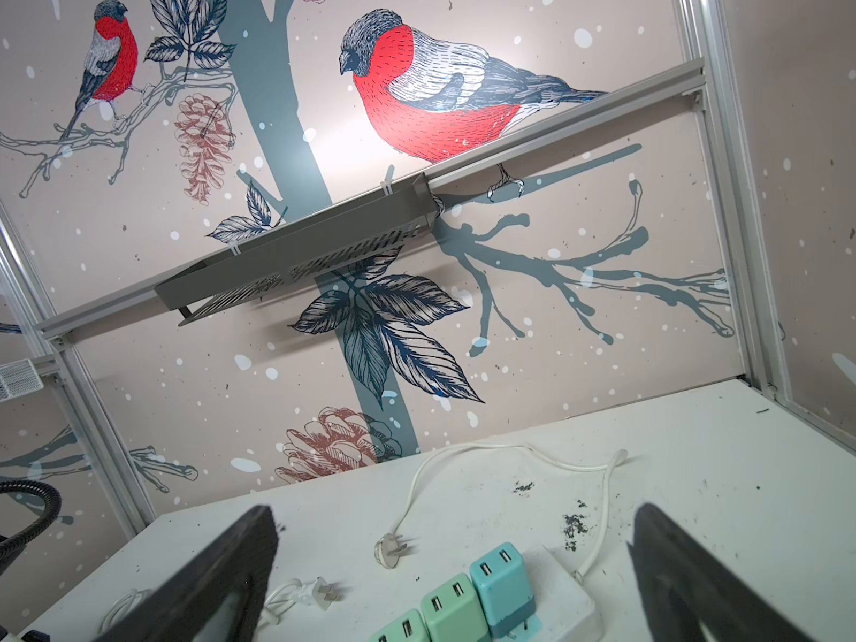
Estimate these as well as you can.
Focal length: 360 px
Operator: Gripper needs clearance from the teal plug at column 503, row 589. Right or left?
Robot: left
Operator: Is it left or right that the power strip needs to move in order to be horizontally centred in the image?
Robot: left
